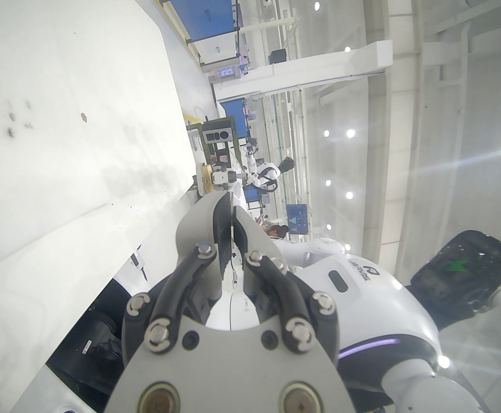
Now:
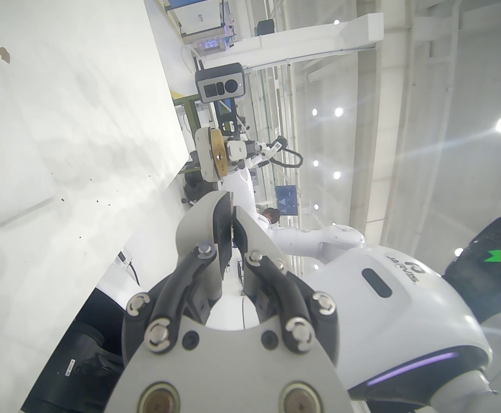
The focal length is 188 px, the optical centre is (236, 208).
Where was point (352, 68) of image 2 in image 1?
[362, 92]
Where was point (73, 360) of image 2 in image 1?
[90, 341]
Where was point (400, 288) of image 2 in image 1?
[353, 285]
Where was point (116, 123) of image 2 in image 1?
[145, 154]
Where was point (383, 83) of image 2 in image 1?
[393, 106]
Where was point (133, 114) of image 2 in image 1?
[157, 146]
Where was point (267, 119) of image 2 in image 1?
[279, 140]
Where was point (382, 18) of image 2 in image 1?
[391, 45]
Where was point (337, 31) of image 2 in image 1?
[347, 58]
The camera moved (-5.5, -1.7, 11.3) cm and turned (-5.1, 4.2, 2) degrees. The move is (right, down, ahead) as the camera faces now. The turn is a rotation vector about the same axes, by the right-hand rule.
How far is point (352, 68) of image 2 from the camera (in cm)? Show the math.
Match in image 1: (362, 92)
Lens distortion: too large to triangulate
Depth ≈ 348.3 cm
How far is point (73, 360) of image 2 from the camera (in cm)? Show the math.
Match in image 1: (90, 341)
Lens distortion: too large to triangulate
Depth ≈ 45.6 cm
